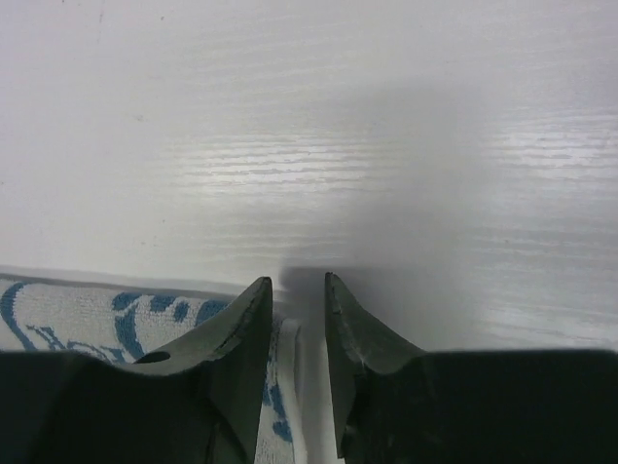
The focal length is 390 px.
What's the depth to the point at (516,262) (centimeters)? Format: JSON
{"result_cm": 12.6}
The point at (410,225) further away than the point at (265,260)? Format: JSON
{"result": false}
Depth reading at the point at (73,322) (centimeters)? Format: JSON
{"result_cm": 17.2}
